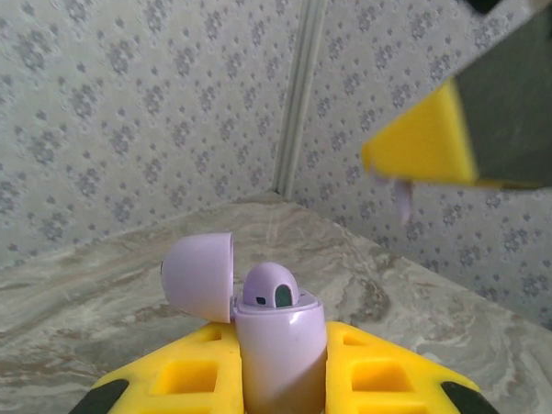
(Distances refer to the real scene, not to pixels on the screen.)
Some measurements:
Q1. How far is the spot at pixel (56, 279) from the spot at pixel (247, 231)? Use a full sentence.
A1. Going straight from the spot at pixel (56, 279) to the spot at pixel (247, 231) covers 33.4 cm.

Q2. Give me the range from the camera to the spot at pixel (194, 137). Use a full sentence.
A2. The spot at pixel (194, 137) is at a depth of 71.1 cm.

Q3. The spot at pixel (56, 279) vs the spot at pixel (487, 229): is the first one nearer the camera?
A3. yes

Q4. How far into the scene is the spot at pixel (114, 29), counting from the camera? Use a full sentence.
A4. The spot at pixel (114, 29) has a depth from the camera of 52.6 cm.

